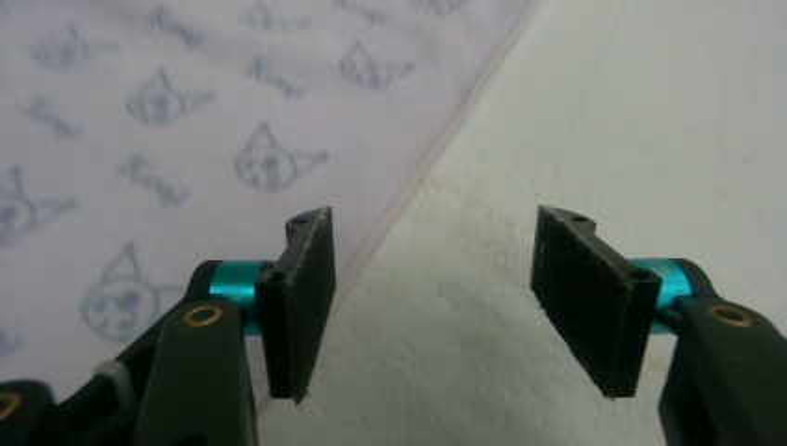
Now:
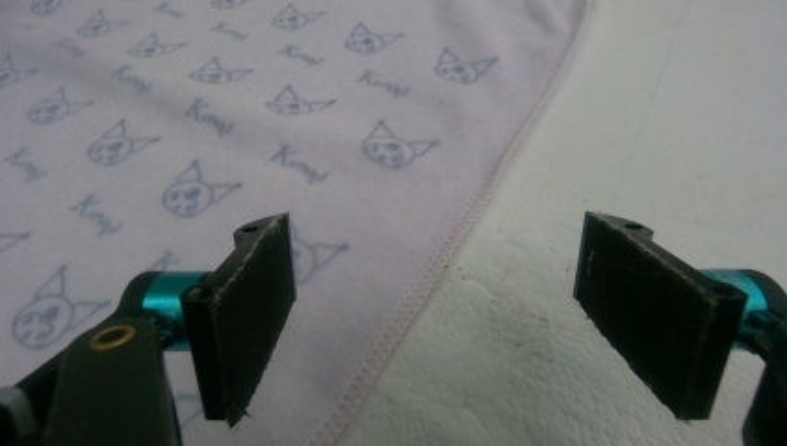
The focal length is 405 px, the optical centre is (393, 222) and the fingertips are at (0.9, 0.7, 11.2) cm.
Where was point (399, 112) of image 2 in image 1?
[375, 36]
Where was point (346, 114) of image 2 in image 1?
[322, 34]
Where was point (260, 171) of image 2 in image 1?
[233, 81]
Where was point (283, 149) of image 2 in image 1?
[257, 64]
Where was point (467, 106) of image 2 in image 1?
[441, 35]
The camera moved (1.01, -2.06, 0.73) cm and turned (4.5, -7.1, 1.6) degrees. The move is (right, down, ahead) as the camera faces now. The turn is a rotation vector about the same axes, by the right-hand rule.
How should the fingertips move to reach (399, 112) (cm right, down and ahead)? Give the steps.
Match in image 1: (375, 36)
Lens distortion: small
Corrected for the turn = (375, 36) rotated by (-4.5, 7.1, -1.6) degrees = (420, 73)
Parallax in y = 73 - 112 = -39 px
Pixels from centre = 73 - 222 = -149 px
Depth = (focal length × move down - pixels from centre × move ahead) / parallax = (405 × (-2.06) - (-149) × 0.73) / (-39) = (-834.3 - (-108.77)) / (-39) = -725.53 / (-39) = 18.6 cm
Right of the camera = (x - centre x) × depth / focal length = (399 - 393) × 18.6 / 405 = 0.3 cm
Down from the camera = (y - centre y) × depth / focal length = (112 - 222) × 18.6 / 405 = -5.1 cm
From the fingertips = (right, down, depth) - fingertips = (0.3, -5.1, 18.6) - (0.9, 0.7, 11.2) = (-0.6, -5.8, 7.4) cm
Between the fingers? no
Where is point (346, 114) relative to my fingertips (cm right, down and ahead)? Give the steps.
Match in image 1: (322, 34)
Lens distortion: small
Corrected for the turn = (322, 34) rotated by (-4.5, 7.1, -1.6) degrees = (370, 75)
Parallax in y = 75 - 114 = -39 px
Pixels from centre = 75 - 222 = -147 px
Depth = (focal length × move down - pixels from centre × move ahead) / parallax = (405 × (-2.06) - (-147) × 0.73) / (-39) = (-834.3 - (-107.31)) / (-39) = -726.99 / (-39) = 18.6 cm
Right of the camera = (x - centre x) × depth / focal length = (346 - 393) × 18.6 / 405 = -2.2 cm
Down from the camera = (y - centre y) × depth / focal length = (114 - 222) × 18.6 / 405 = -5.0 cm
From the fingertips = (right, down, depth) - fingertips = (-2.2, -5.0, 18.6) - (0.9, 0.7, 11.2) = (-3.1, -5.7, 7.4) cm
Between the fingers? no
